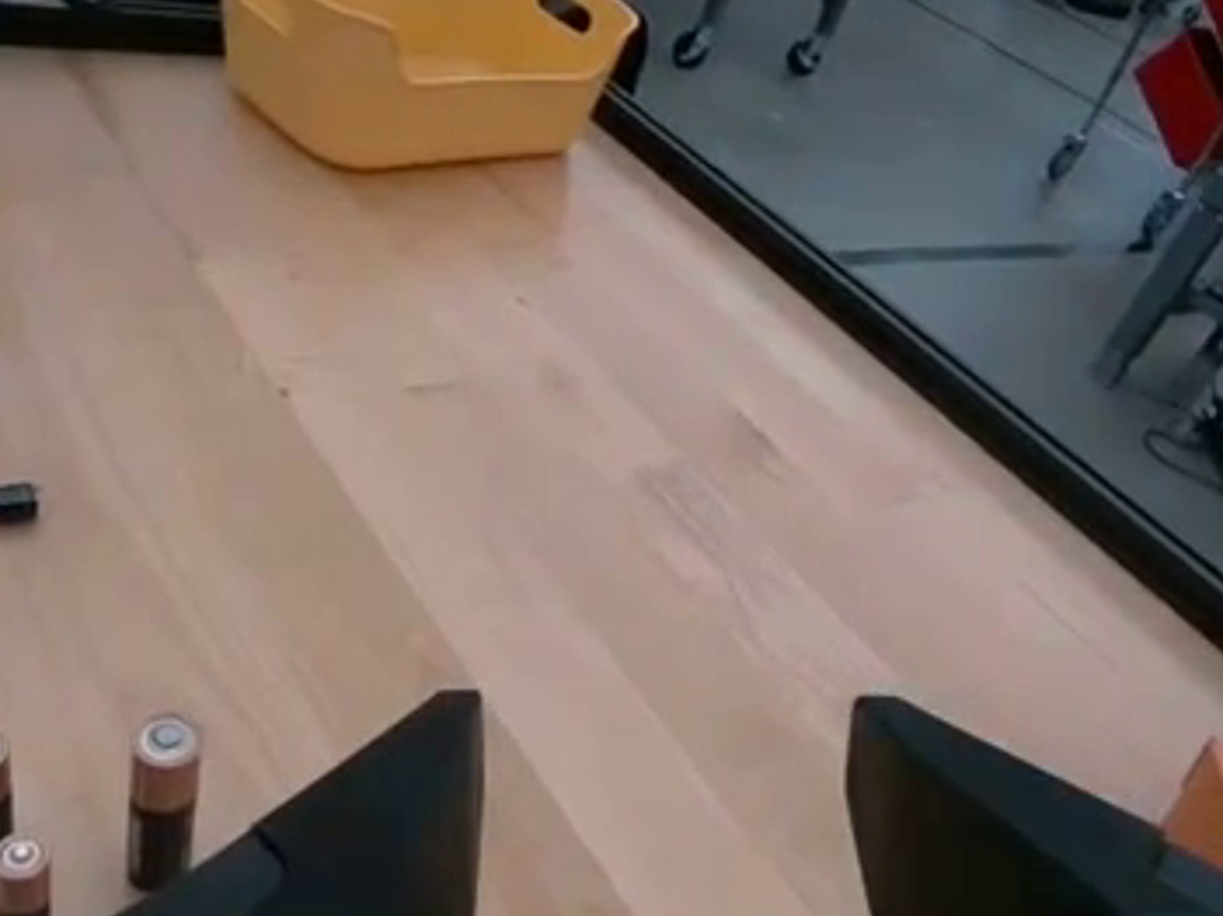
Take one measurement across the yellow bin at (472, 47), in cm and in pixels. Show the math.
Real size: about 19.9 cm
Opposite edges: (229, 31), (610, 64)
Size in pixels = sqrt((610 - 229)^2 + (64 - 31)^2) = 382 px
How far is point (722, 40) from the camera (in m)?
3.978
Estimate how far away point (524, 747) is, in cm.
31.7
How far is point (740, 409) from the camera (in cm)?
48.8
